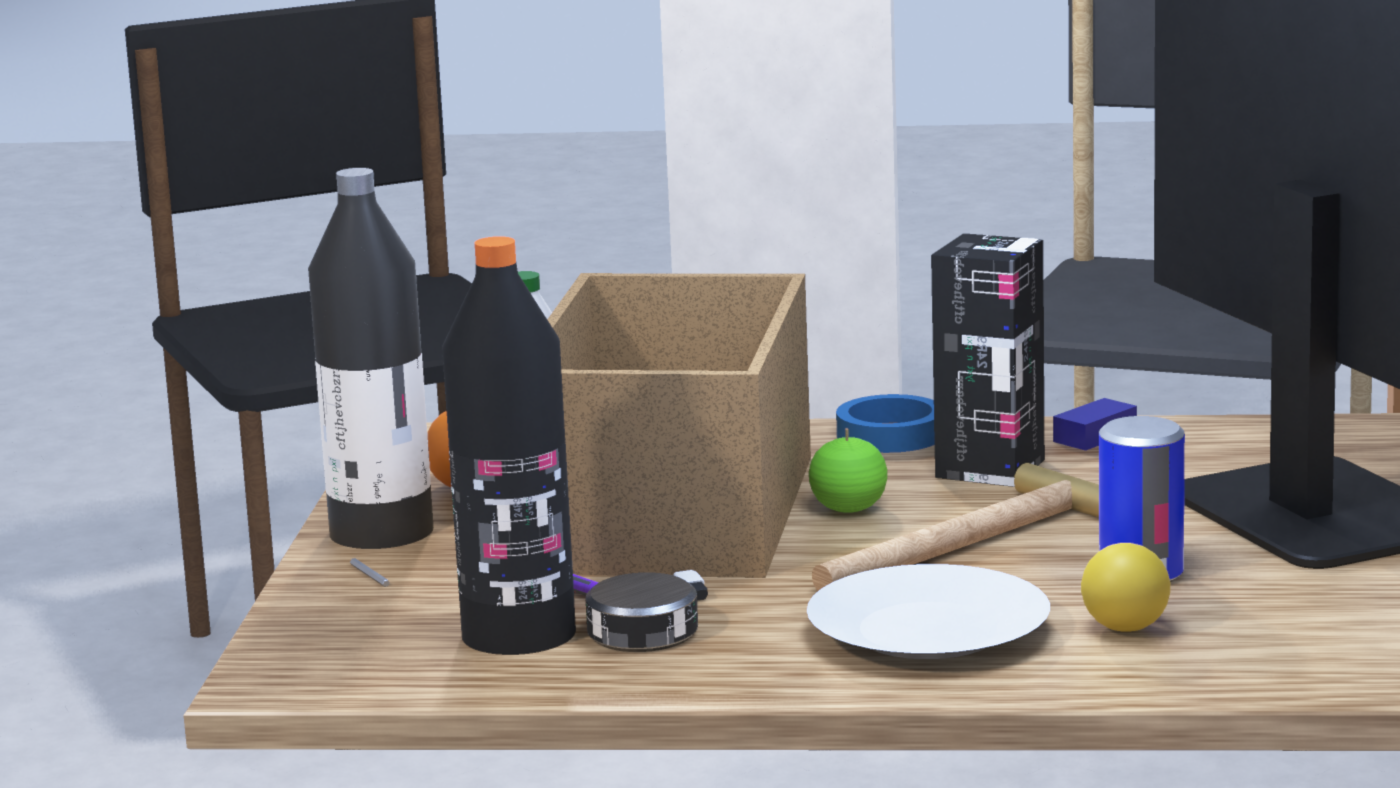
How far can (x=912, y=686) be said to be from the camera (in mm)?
2249

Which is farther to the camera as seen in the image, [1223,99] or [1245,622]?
[1223,99]

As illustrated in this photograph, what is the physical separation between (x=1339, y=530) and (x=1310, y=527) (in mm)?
24

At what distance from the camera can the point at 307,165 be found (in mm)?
4167

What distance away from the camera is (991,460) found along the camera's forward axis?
266.0 centimetres

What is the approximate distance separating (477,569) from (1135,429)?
0.523 metres

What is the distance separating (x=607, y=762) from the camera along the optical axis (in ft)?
12.509

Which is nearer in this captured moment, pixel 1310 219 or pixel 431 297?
pixel 1310 219

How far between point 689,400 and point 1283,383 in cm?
49.2

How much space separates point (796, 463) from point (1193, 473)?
1.129 feet

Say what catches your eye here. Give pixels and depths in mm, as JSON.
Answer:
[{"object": "can", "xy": [641, 612], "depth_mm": 2322}, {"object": "hammer", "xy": [972, 526], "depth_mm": 2511}]

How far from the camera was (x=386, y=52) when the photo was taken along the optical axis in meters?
4.170

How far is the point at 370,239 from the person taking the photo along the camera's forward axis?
98.94 inches

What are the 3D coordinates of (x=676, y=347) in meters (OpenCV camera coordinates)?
(-0.021, -0.041, 2.733)

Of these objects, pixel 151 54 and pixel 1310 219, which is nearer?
pixel 1310 219

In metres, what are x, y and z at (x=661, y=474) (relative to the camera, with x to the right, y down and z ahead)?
(-0.031, 0.064, 2.460)

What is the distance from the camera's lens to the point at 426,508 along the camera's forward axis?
259.3 centimetres

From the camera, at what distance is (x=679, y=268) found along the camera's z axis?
4.215 m
